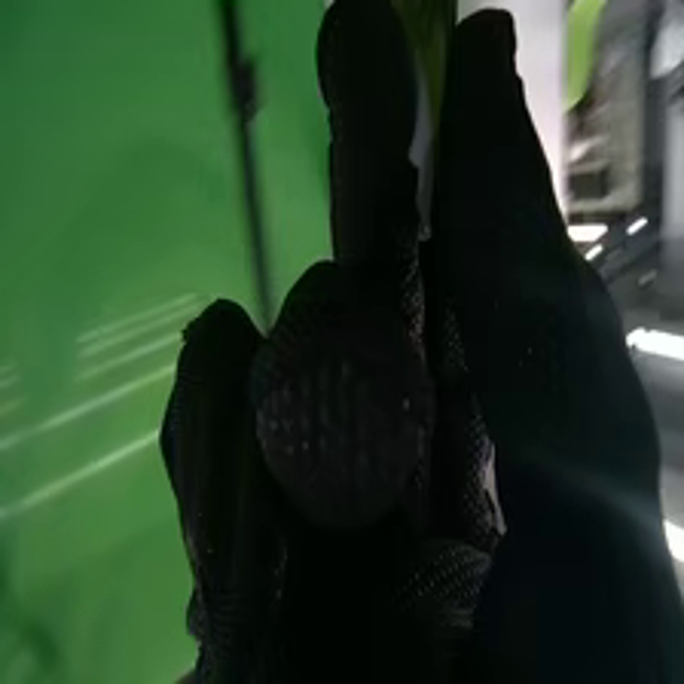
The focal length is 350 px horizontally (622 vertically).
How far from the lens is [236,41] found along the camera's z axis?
346 mm

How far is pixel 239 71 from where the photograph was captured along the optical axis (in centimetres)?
34.8

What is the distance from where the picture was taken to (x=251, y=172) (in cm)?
36.7
